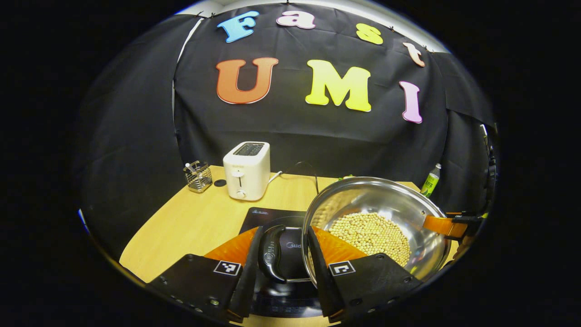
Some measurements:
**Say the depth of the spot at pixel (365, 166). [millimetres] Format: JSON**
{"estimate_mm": 736}

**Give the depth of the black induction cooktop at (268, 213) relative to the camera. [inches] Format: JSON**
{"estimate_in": 13.5}

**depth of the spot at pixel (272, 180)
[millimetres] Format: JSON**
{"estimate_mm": 595}

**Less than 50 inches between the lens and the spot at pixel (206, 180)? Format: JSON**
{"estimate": true}

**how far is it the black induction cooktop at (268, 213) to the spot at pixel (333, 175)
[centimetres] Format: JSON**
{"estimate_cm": 53.6}

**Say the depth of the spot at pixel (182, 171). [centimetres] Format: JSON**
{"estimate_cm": 68.2}

